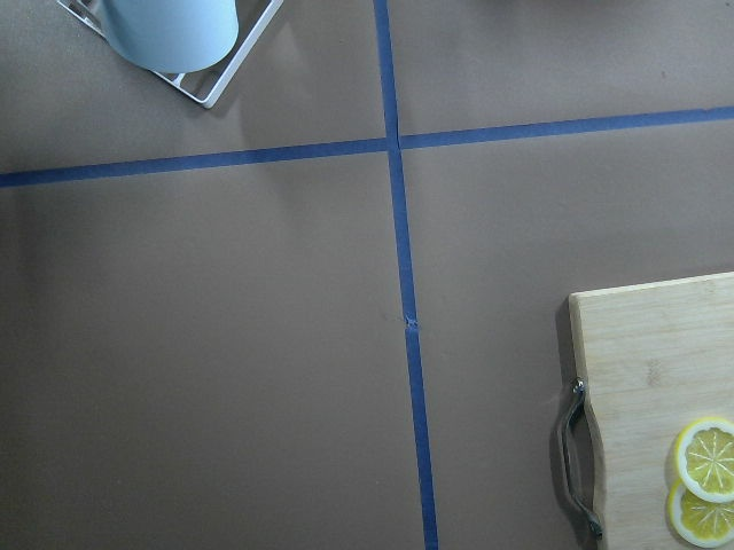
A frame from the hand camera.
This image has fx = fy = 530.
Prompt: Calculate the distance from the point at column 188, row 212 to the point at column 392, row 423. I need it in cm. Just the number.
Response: 21.5

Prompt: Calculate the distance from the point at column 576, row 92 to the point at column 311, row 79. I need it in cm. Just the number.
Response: 19.5

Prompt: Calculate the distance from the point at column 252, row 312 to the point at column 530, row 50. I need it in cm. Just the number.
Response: 28.0

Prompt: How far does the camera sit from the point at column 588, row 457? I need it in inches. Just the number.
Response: 15.5

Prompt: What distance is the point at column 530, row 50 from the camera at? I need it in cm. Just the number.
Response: 39.2

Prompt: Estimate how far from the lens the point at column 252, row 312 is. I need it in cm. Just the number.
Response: 39.1

